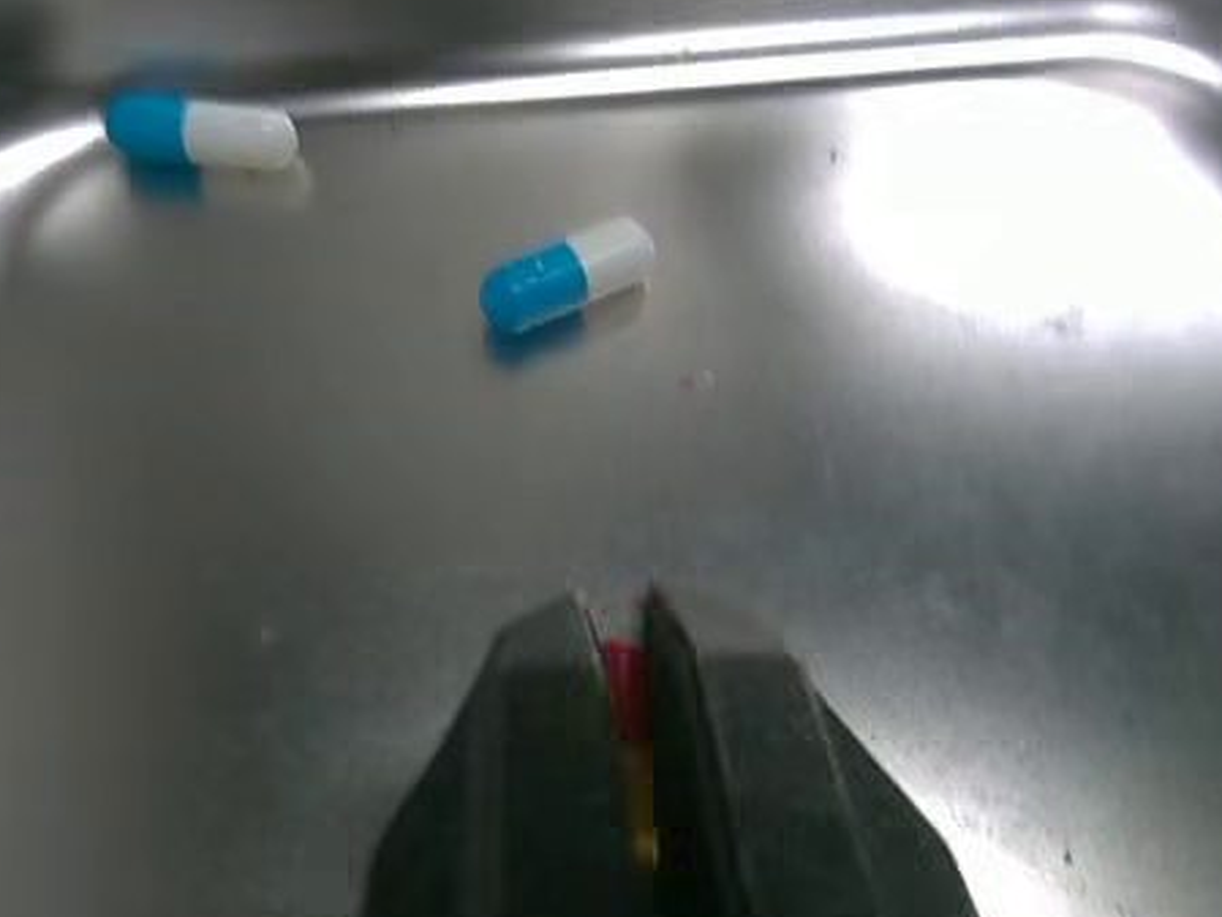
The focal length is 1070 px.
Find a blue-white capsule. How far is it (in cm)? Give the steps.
Position in the image: (597, 262)
Edge pixels: (484, 312), (651, 239)
Span in the image = sqrt((651 - 484)**2 + (312 - 239)**2) = 182 px
True span ~ 2.1 cm
Depth = focal length * true span / span in the image = 1070 * 2.1 / 182 = 12.3 cm
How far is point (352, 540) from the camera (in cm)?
10.8
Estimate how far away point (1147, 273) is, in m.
0.120
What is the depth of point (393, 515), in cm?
10.9
